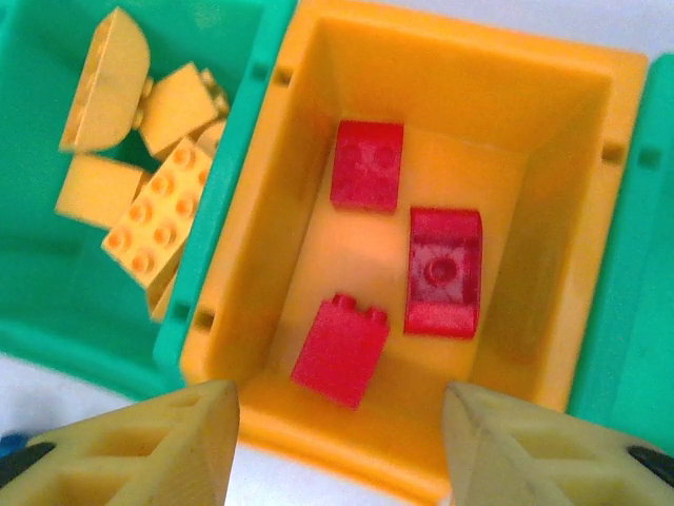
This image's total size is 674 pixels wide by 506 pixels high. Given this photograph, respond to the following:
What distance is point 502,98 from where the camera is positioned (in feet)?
0.530

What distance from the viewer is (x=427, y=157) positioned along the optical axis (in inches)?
8.27

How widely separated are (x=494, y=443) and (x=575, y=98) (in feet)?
0.437

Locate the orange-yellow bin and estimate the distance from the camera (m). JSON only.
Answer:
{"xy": [548, 211], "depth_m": 0.157}

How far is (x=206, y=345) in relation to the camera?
13.7 cm

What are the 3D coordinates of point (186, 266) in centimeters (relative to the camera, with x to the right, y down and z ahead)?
(-5.1, 0.5, 14.3)

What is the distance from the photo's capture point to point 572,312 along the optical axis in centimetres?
12.6

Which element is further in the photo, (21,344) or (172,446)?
(21,344)

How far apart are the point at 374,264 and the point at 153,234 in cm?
10.4

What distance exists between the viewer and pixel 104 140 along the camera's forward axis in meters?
0.181

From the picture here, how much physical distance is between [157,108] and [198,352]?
0.413 ft

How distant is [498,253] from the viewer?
20.2 cm

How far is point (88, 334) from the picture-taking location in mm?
195

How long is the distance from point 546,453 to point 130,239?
177 millimetres

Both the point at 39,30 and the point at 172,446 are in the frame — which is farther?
the point at 39,30

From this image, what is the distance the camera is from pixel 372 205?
0.193m

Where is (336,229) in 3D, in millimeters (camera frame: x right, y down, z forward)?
(1, -12, 211)
